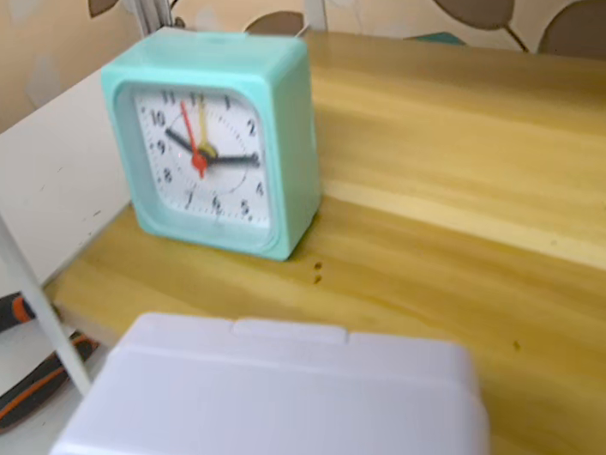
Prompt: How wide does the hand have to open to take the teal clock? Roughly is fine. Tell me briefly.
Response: Something like 7 centimetres.

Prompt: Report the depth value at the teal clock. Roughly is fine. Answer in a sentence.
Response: I'd say 17 centimetres.

